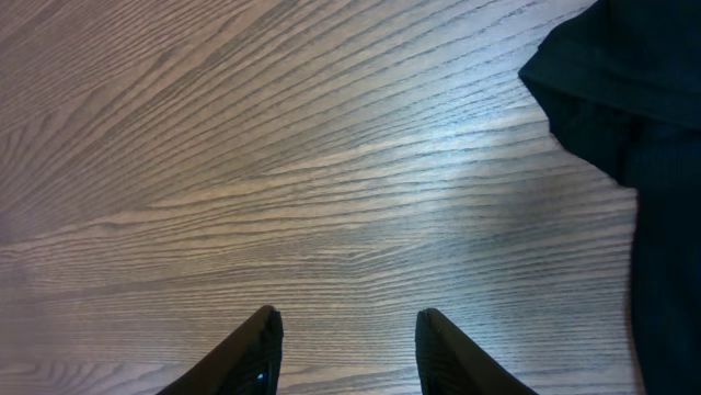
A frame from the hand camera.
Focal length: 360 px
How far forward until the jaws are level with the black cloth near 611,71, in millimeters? 107 mm or so.
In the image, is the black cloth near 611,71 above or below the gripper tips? In the image, the black cloth near 611,71 is above the gripper tips.
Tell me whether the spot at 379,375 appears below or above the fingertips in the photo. The spot at 379,375 appears below the fingertips in the photo.
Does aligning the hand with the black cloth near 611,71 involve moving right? Yes
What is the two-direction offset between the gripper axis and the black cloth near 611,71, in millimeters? The gripper should go 126 mm to the right and 55 mm up.
